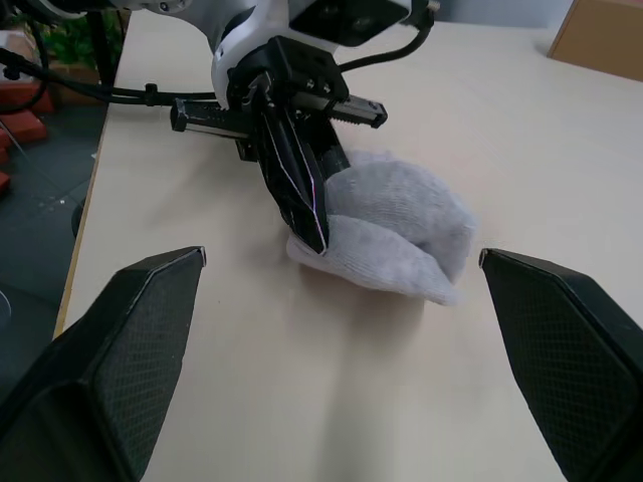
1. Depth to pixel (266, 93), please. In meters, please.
0.186 m
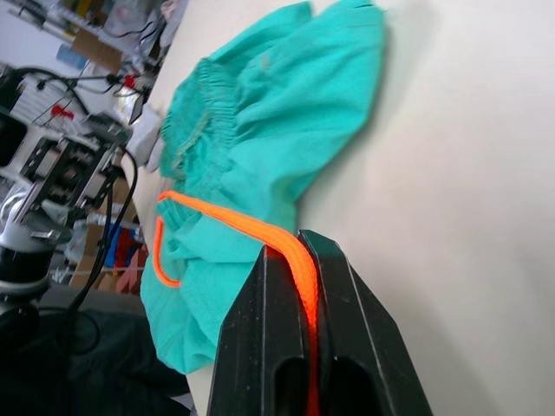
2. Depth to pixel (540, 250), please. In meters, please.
0.104 m
